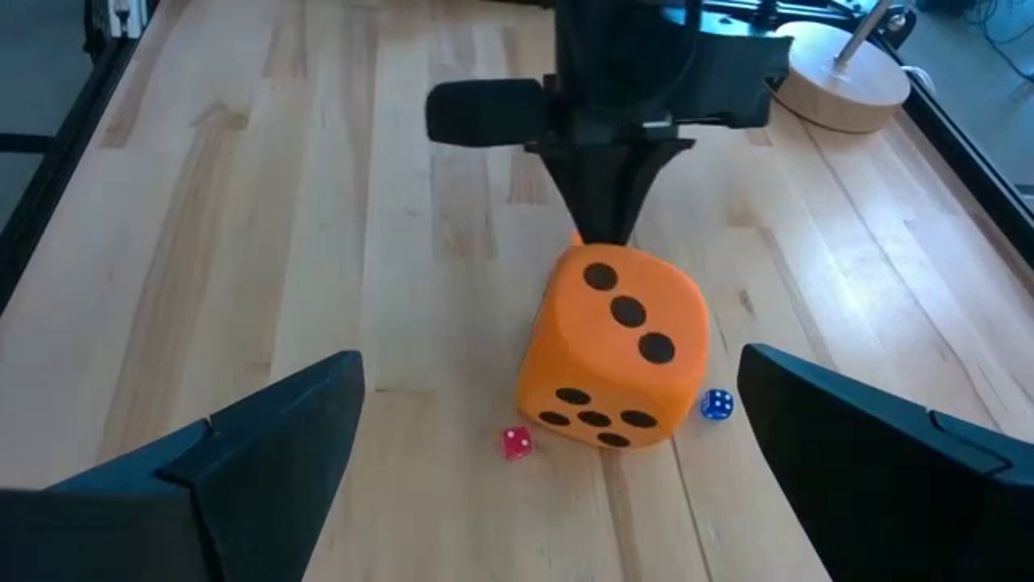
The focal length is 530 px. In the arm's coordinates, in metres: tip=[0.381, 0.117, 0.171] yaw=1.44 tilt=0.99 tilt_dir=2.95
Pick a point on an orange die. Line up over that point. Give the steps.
Orange die: pixel (614, 346)
Spot straight below the gripper: (501, 542)
Gap right in the image ≈ 0.044 m
Gap up in the image ≈ 0.069 m
Image right, in the arm's axes = (cos(yaw), sin(yaw)) = (cos(1.44), sin(1.44)) = (0.130, 0.991)
Image up, in the arm's axes = (-sin(yaw), cos(yaw)) = (-0.991, 0.130)
Move = gap right · image right + gap up · image up = 0.044 · (0.130, 0.991) + 0.069 · (-0.991, 0.130) = (-0.063, 0.053) m
New position = tip + move = (0.381, 0.117) + (-0.063, 0.053) = (0.318, 0.170) m
Distance to move = √((-0.063)² + 0.053²) = 0.082 m
Lined up before the move (within 0.02 m)? 0.082 ≥ 0.02, so no
